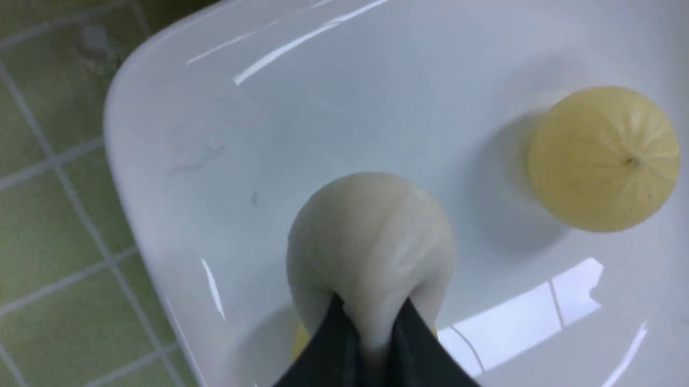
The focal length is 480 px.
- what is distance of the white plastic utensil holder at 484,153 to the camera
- I'd need a view that shows the white plastic utensil holder, and this one doesn't.
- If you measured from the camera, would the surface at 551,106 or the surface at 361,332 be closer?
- The surface at 361,332.
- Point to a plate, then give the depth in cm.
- 215,134, 17.3 cm
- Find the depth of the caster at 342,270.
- I can't see the caster here.
